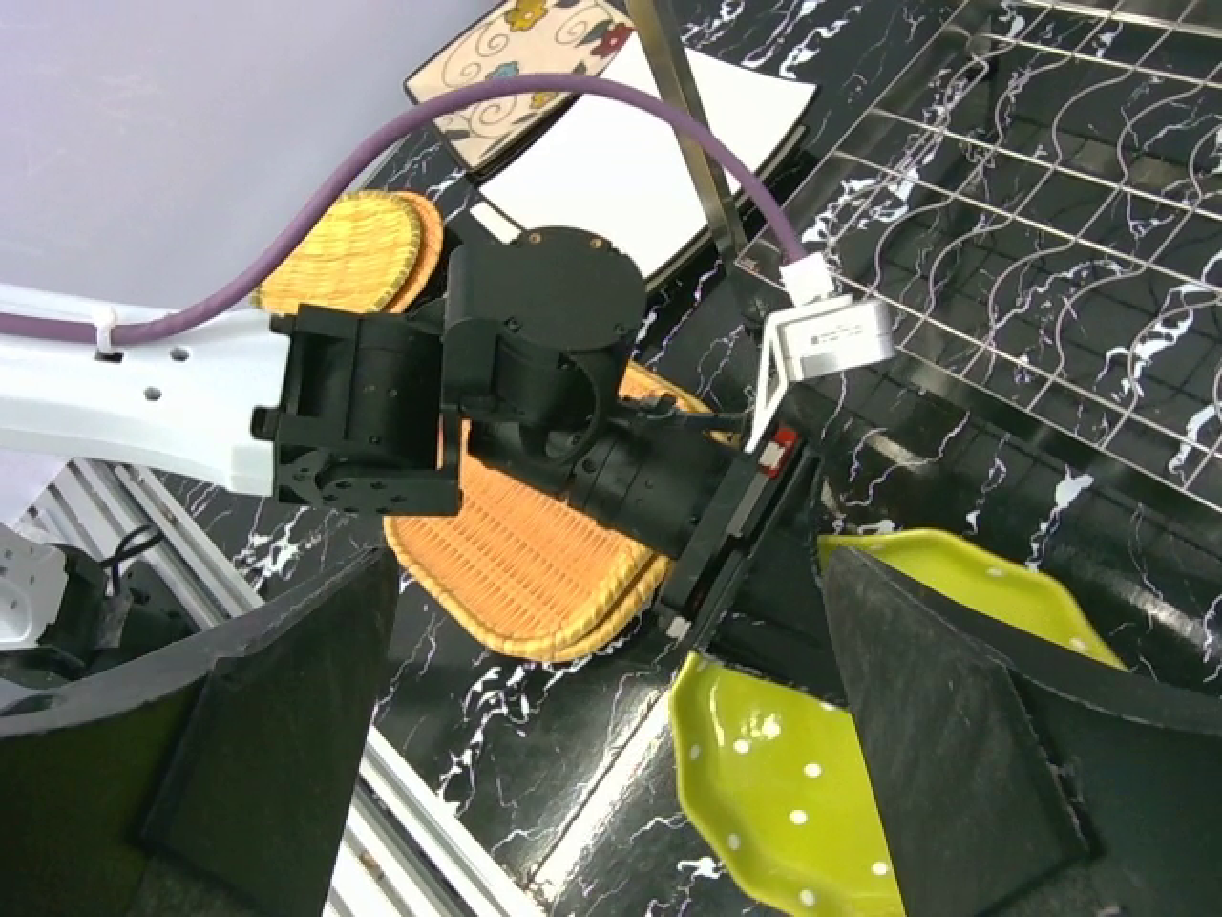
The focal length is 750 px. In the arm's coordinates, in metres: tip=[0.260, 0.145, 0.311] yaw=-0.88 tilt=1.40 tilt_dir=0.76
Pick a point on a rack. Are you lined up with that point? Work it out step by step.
Rack: at (1068, 249)
Going straight down, the gripper lands at: (818, 757)
Error right in the image ≈ 0.191 m
Error up in the image ≈ 0.289 m
Image right, in the arm's axes = (cos(yaw), sin(yaw)) = (cos(-0.88), sin(-0.88)) = (0.637, -0.771)
Image up, in the arm's axes = (-sin(yaw), cos(yaw)) = (0.771, 0.637)
Move = error right · image right + error up · image up = 0.191 · (0.637, -0.771) + 0.289 · (0.771, 0.637) = (0.344, 0.037) m
Goal = tip + move = (0.260, 0.145) + (0.344, 0.037) = (0.604, 0.182) m
Length of the move = √(0.344² + 0.037²) = 0.346 m
Lined up (within 0.02 m)? 0.346 ≥ 0.02, so no
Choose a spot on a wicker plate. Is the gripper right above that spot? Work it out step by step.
Wicker plate: at (516, 572)
Going straight down, the gripper lands at: (818, 757)
Error right in the image ≈ -0.176 m
Error up in the image ≈ 0.122 m
Image right, in the arm's axes = (cos(yaw), sin(yaw)) = (cos(-0.88), sin(-0.88)) = (0.637, -0.771)
Image up, in the arm's axes = (-sin(yaw), cos(yaw)) = (0.771, 0.637)
Move = error right · image right + error up · image up = -0.176 · (0.637, -0.771) + 0.122 · (0.771, 0.637) = (-0.018, 0.213) m
Goal = tip + move = (0.260, 0.145) + (-0.018, 0.213) = (0.242, 0.358) m
Length of the move = √((-0.018)² + 0.213²) = 0.214 m
Lined up (within 0.02 m)? 0.214 ≥ 0.02, so no
